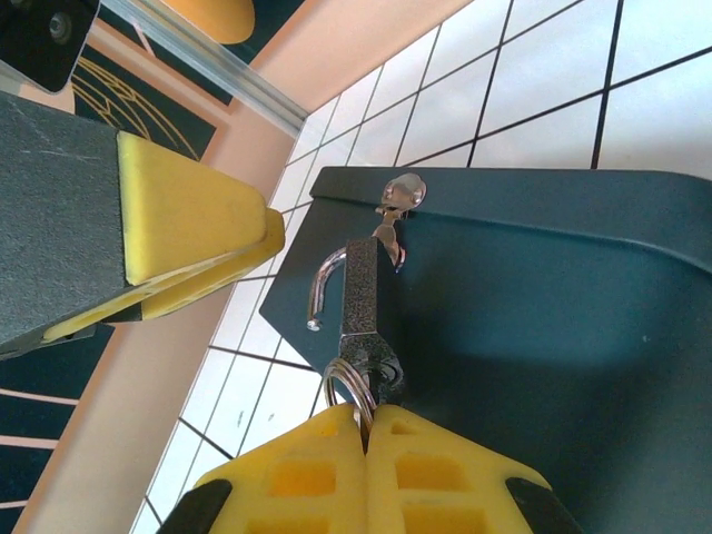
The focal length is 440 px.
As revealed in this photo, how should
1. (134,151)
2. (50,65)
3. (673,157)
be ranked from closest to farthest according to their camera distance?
(134,151) < (50,65) < (673,157)

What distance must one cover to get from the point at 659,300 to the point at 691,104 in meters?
0.205

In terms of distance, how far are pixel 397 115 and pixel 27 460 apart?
61.1 centimetres

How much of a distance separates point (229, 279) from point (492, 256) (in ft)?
0.345

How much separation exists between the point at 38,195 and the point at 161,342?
587 mm

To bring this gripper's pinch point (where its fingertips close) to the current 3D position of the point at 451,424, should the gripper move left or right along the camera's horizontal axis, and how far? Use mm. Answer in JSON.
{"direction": "right", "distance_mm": 19}

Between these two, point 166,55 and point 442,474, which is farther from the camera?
point 166,55

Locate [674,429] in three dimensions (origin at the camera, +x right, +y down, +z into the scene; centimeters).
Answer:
(5.2, 2.6, 7.1)

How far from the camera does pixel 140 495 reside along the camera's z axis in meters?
0.602

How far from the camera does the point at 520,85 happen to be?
333 mm

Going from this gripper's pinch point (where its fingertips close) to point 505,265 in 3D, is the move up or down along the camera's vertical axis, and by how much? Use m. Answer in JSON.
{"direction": "up", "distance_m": 0.036}

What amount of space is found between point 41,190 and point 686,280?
0.421 feet

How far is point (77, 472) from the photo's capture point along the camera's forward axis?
22.35 inches

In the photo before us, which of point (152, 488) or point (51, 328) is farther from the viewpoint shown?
point (152, 488)

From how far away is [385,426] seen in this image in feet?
0.264

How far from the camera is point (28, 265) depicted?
94 millimetres

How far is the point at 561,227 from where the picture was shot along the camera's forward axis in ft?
0.300

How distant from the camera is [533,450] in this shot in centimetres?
8.2

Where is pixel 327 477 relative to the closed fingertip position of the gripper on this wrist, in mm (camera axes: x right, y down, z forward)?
(-7, -1, -22)

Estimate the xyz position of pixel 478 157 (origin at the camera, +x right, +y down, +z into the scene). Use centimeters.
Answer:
(9.4, -8.7, 33.3)

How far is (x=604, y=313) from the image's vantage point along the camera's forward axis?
0.081 m

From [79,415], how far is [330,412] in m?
0.625

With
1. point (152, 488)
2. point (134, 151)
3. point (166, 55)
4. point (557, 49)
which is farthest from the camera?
point (166, 55)

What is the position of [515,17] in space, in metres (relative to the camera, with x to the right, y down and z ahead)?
(0.139, -0.220, 0.377)

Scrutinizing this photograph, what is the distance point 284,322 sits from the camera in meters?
0.181

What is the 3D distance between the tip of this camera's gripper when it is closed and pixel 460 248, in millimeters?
52

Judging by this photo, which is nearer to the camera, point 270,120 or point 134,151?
point 134,151
